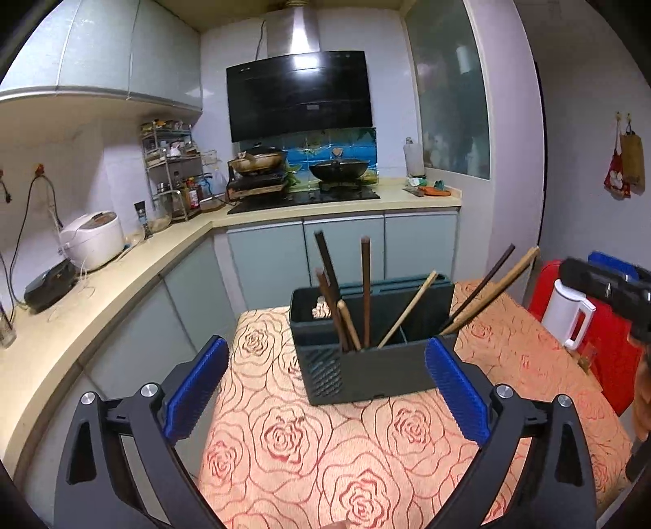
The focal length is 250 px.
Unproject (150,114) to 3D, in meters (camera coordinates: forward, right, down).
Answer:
(0.910, -0.941, -0.837)

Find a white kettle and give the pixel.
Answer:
(570, 318)

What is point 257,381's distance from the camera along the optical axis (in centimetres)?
38.6

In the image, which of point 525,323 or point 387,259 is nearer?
point 525,323

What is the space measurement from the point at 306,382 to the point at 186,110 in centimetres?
159.0

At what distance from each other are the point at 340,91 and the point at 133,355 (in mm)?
1566

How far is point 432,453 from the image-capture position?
0.234m

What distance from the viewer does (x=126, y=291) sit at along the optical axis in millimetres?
511

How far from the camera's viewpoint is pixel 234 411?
0.327 m

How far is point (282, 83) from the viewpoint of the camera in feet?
3.775

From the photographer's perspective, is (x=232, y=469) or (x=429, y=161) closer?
(x=232, y=469)

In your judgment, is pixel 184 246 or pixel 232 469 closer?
pixel 232 469

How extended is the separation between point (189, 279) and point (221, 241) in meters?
0.302

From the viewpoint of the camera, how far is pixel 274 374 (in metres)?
0.396

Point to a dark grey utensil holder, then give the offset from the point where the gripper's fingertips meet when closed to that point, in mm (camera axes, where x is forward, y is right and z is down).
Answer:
[366, 370], offset (169, 54, 94)

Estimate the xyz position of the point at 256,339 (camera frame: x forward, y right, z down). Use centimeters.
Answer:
(48.7, -13.9, 14.1)

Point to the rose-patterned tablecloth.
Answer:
[326, 456]

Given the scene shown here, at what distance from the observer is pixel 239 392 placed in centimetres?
36.2

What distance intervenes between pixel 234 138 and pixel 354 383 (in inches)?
58.42

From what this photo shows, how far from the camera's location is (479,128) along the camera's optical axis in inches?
29.92

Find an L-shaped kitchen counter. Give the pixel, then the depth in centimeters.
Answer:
[122, 277], 57.9 centimeters

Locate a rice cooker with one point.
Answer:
(92,240)
